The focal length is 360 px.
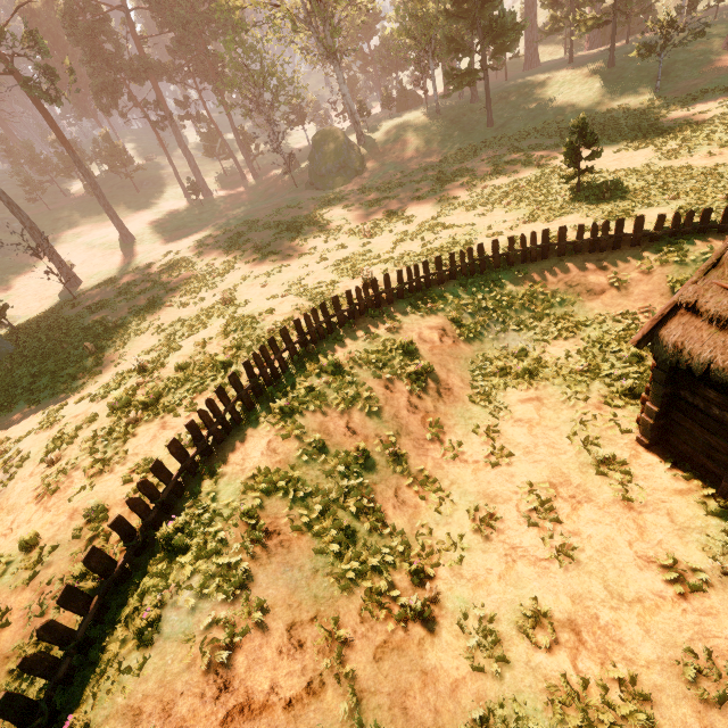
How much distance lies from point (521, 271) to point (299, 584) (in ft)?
45.6

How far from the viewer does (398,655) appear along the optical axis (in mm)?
6789

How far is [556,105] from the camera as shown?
1251 inches

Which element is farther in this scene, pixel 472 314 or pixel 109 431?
pixel 472 314

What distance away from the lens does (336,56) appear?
36719mm

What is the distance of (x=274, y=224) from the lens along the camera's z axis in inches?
1246

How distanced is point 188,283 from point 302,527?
74.2ft

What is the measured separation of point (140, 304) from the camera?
24.9 meters

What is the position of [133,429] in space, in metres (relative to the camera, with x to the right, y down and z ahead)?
(-6.83, 1.94, 10.79)

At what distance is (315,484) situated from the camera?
9133 millimetres

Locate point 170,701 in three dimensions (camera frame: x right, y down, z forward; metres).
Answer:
(-2.81, 4.88, 5.27)

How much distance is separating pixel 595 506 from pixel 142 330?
75.5ft

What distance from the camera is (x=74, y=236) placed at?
157 ft

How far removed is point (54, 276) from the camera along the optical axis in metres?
38.0

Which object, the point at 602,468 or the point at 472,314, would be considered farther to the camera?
the point at 472,314

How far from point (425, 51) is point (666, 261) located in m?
36.0

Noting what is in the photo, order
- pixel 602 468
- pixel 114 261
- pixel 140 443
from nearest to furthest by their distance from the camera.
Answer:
pixel 602 468 → pixel 140 443 → pixel 114 261

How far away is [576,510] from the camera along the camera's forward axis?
8414mm

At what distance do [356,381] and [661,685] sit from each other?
359 inches

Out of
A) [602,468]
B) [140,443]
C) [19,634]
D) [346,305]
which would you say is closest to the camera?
[19,634]

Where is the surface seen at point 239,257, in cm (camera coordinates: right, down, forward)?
(-925, -790, 2703)

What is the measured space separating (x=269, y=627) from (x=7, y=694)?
11.2ft

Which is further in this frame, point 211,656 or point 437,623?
point 437,623
